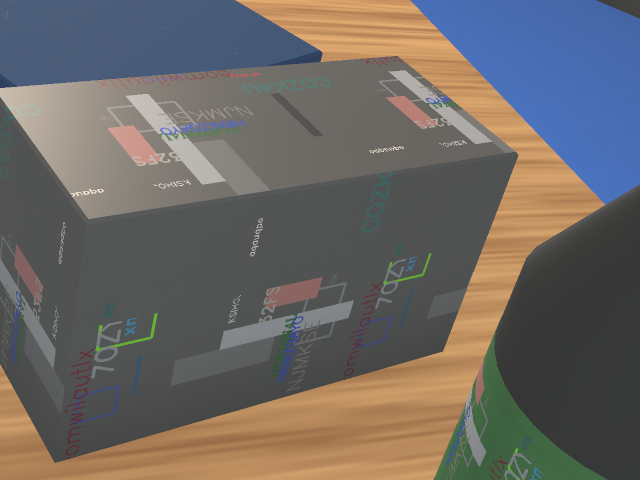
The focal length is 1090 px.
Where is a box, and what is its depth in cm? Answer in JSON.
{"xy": [230, 238], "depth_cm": 26.8}
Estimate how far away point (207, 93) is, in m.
0.301
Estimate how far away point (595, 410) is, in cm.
18.5
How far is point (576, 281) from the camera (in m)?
0.192
